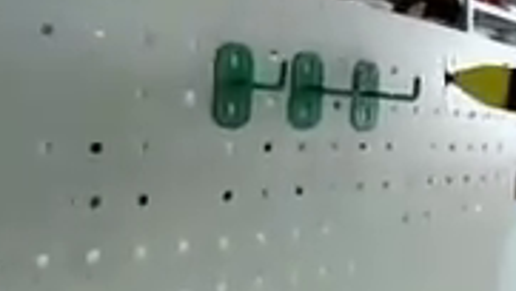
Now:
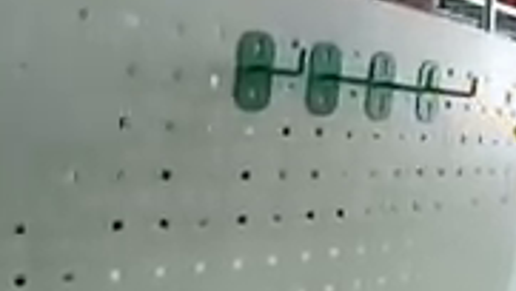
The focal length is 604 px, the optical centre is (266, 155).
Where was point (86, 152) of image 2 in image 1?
[59, 179]
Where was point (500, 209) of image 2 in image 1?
[490, 215]
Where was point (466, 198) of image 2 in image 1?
[455, 206]
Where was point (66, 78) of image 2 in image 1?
[35, 101]
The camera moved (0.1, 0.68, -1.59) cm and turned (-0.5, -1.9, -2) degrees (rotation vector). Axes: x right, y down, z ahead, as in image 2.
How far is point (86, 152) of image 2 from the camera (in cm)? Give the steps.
Match in image 1: (59, 179)
Lens distortion: too large to triangulate
Estimated depth ≈ 28.2 cm
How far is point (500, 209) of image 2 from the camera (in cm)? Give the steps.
Match in image 1: (490, 215)
Lens distortion: too large to triangulate
Estimated depth ≈ 51.6 cm
